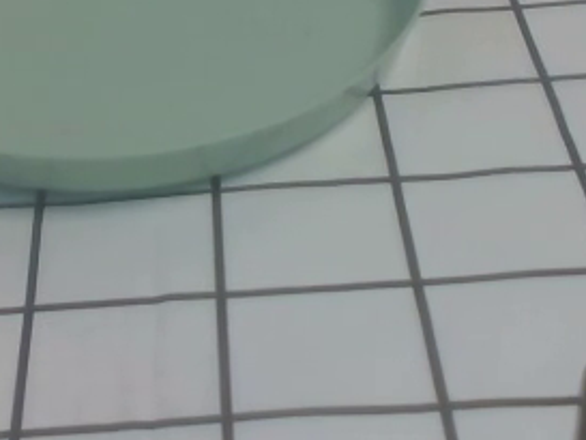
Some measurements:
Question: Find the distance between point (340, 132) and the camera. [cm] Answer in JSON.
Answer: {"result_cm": 36.8}

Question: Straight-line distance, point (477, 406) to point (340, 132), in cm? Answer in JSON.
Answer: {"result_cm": 10.5}

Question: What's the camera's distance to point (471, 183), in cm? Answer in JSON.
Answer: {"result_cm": 35.2}

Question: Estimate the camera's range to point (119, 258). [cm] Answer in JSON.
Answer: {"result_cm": 32.7}

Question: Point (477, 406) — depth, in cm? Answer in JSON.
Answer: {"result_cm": 29.2}

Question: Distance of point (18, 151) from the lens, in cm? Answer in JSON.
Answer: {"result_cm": 35.6}

